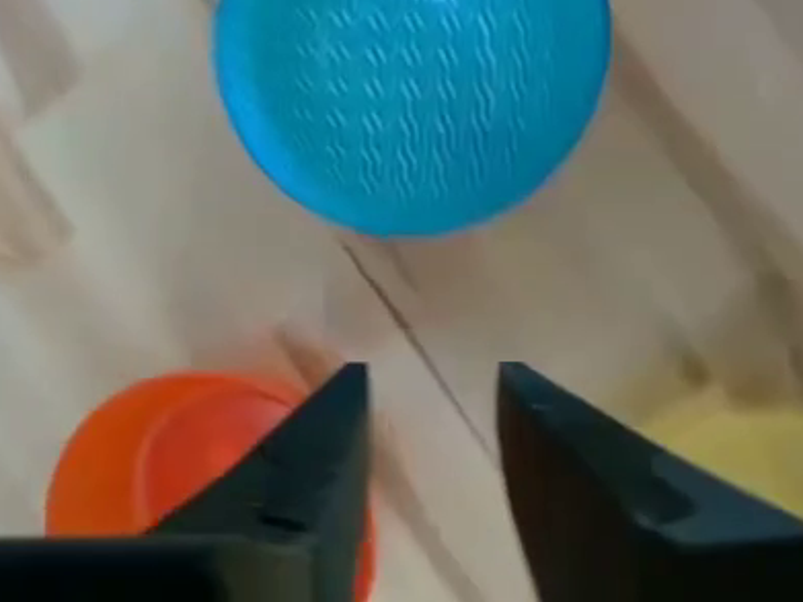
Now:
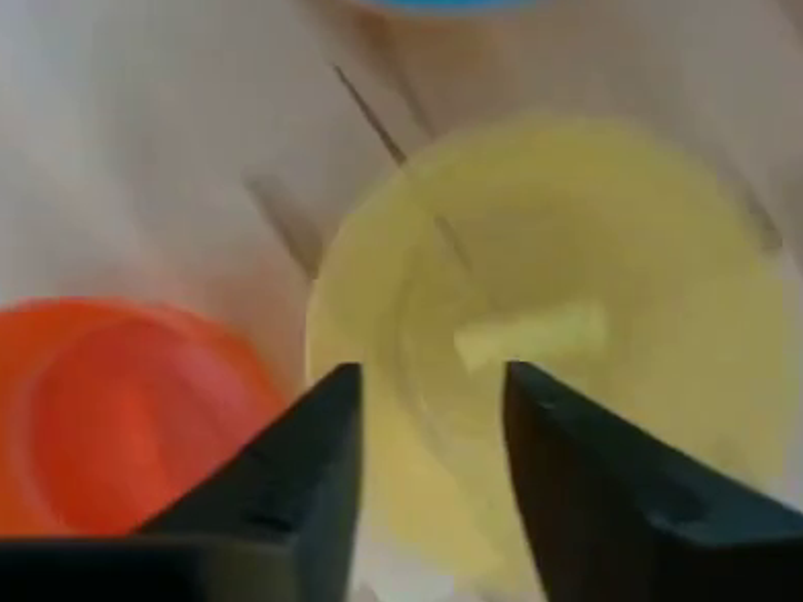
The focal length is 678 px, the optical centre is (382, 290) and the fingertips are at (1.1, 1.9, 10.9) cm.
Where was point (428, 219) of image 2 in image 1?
[425, 366]
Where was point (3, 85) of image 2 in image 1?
[95, 265]
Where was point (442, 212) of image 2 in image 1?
[434, 361]
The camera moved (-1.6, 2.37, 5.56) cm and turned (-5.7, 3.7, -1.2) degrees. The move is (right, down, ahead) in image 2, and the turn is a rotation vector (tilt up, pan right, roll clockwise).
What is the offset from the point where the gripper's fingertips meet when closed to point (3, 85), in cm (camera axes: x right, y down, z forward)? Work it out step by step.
Same point in image 1: (95, 265)
Lens distortion: small
Corrected for the turn = (95, 265) rotated by (5.7, -3.7, 1.2) degrees = (40, 188)
Parallax in y = 188 - 85 = 103 px
Pixels from centre = 188 - 290 = -102 px
Depth = (focal length * move down - pixels from centre * move ahead) / parallax = (678 * 2.37 - (-102) * 5.56) / 103 = (1606.86 - (-567.12)) / 103 = 2173.98 / 103 = 21.1 cm
Right of the camera ~ -11.9 cm
Down from the camera ~ -6.5 cm
From the fingertips = (right, down, depth) - fingertips = (-11.9, -6.5, 21.1) - (1.1, 1.9, 10.9) = (-13.0, -8.4, 10.2) cm
Between the fingers? no
